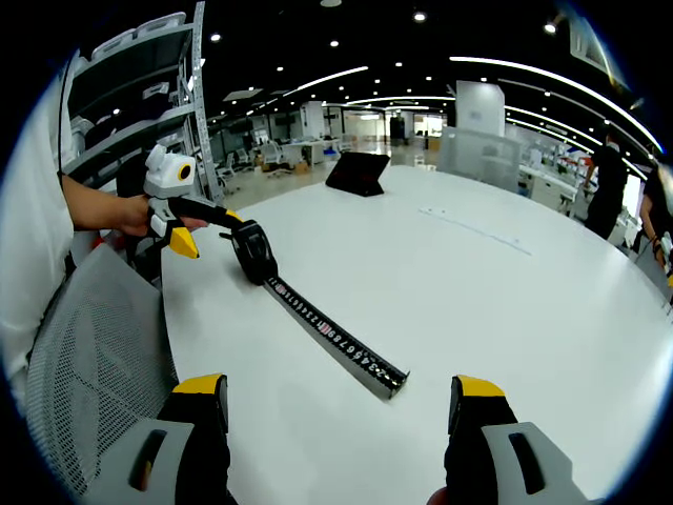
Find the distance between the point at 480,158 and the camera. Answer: about 86.0 centimetres
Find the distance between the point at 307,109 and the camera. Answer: about 455.2 centimetres
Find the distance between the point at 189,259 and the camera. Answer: about 41.3 centimetres
